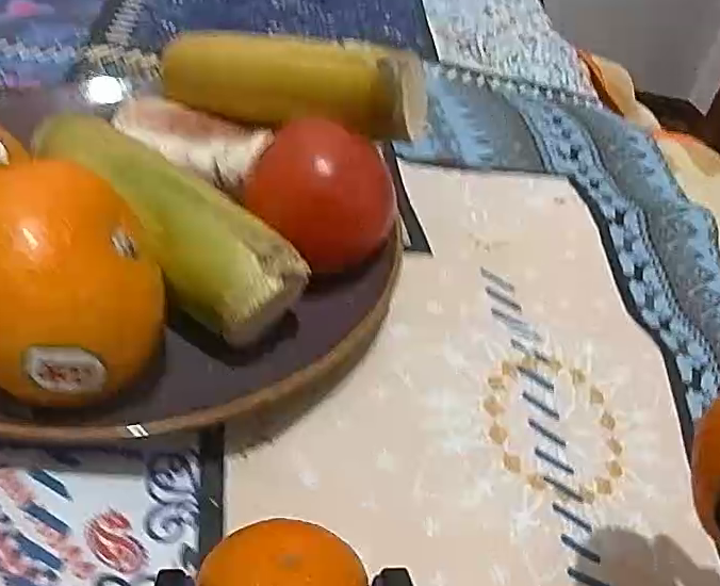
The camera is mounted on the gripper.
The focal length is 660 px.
(1) From where this photo was taken, how far away is the point at [569, 432]? A rough figure will do.
Solution: 20 centimetres or so.
(2) is the point at [464, 290] behind the point at [379, 433] depth-wise
True or false?
Solution: True.
(3) Estimate how far from the lens the point at [138, 197] is. A rough figure will do.
Solution: Roughly 18 centimetres from the viewpoint.
(4) Compute the depth of the point at [249, 7] in camera coordinates. A rough figure will do.
Solution: It's roughly 41 centimetres from the lens.
(5) Let me check the distance from the point at [138, 197] to the point at [464, 290]. A rough figure will do.
Solution: I get 12 centimetres.
(6) Camera-to-point at [506, 474] range? A rough figure will do.
Solution: It's about 18 centimetres away.
(7) Check: the point at [602, 500] nearer than 9 centimetres to camera? True or false?
Solution: False.
